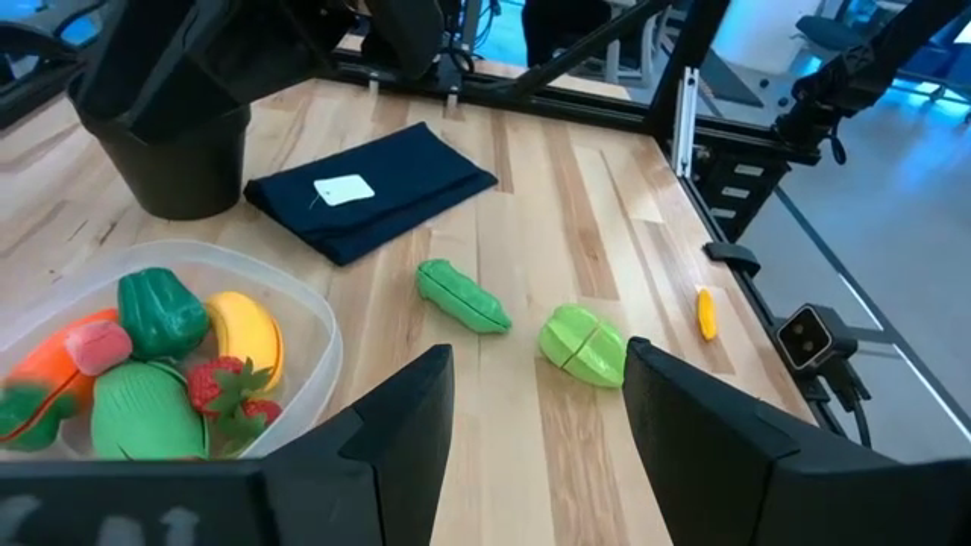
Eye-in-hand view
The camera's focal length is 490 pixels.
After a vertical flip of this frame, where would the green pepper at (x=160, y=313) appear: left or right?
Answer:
left
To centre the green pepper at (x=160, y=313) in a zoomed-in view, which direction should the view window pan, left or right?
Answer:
left
